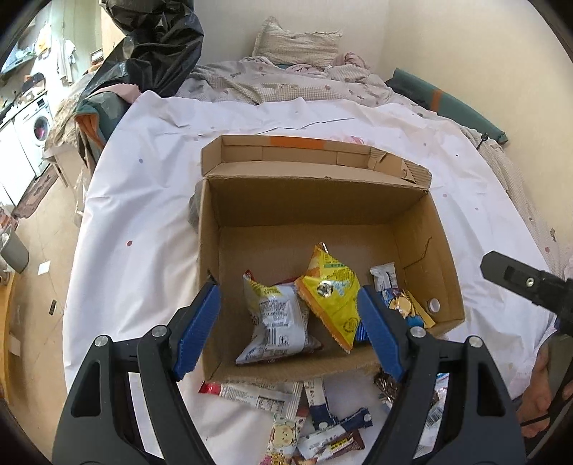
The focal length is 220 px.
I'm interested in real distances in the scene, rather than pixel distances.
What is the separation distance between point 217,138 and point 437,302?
0.39 meters

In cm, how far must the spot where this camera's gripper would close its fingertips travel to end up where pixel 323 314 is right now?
7.8

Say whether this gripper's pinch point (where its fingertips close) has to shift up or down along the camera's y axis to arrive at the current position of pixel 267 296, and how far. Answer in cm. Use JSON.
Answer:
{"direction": "down", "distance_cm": 3.0}

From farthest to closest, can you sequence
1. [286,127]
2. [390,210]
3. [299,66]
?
[299,66], [286,127], [390,210]

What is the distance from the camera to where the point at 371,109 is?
2.241ft

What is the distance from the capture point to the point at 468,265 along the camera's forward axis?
12.44 inches

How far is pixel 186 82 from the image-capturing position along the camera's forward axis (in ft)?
2.32

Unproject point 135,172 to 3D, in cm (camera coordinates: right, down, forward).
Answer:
(-27.7, -10.4, 32.5)

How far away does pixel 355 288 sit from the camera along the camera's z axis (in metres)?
0.21

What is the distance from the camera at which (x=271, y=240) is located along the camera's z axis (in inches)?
11.44

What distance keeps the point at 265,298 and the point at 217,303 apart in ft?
0.34

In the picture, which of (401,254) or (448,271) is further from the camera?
(401,254)

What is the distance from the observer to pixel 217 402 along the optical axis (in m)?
0.18

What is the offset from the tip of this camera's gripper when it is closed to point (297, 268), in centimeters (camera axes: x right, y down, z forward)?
(1.2, 1.5, 14.9)

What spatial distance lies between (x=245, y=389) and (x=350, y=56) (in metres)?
1.65

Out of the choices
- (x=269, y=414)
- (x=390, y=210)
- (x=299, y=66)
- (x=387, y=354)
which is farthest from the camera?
(x=299, y=66)

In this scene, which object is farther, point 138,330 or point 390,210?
point 390,210

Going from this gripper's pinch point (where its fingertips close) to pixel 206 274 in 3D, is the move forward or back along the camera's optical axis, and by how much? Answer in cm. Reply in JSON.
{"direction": "forward", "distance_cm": 5.0}

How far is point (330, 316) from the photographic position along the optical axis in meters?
0.19

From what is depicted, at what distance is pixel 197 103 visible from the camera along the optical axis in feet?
1.75

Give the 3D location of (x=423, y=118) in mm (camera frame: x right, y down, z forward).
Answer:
(561, -458, 704)

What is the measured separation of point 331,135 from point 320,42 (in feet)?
3.67

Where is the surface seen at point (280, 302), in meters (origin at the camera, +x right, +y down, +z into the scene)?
(-0.006, 0.070, 0.204)

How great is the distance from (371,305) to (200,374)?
21.3 cm

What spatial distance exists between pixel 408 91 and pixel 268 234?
4.571ft

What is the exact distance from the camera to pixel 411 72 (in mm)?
1050

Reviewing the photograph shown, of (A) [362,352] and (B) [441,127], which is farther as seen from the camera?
(B) [441,127]
